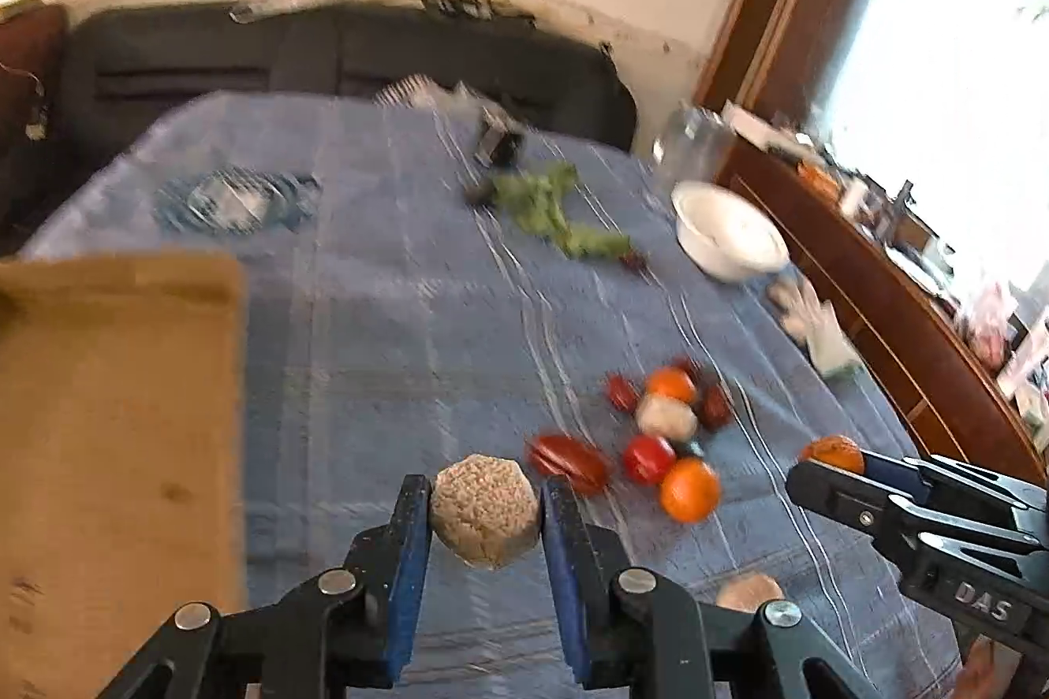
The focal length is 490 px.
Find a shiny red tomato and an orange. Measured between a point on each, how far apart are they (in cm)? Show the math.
Shiny red tomato: at (648, 459), depth ≈ 26.1 cm
Orange: at (692, 487), depth ≈ 24.6 cm
Offset in the image plane ≈ 2.7 cm
Depth offset = 26.1 - 24.6 = 1.5 cm
Total distance = sqrt(offset in the image plane^2 + depth offset^2) = sqrt(2.7^2 + 1.5^2) = 3.1 cm
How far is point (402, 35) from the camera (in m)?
1.098
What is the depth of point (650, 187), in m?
0.617
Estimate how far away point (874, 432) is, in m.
0.371
